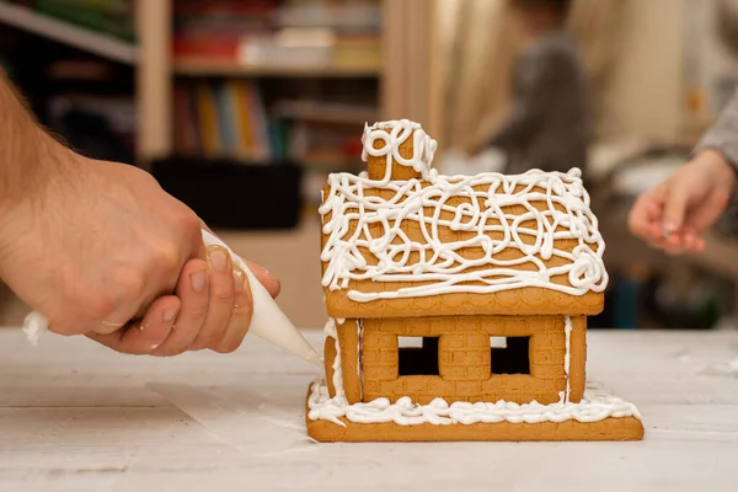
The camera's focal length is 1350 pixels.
How far is the yellow book near (244,118) from where the picture was taken, in feet? Round it. Digits only.
Answer: 14
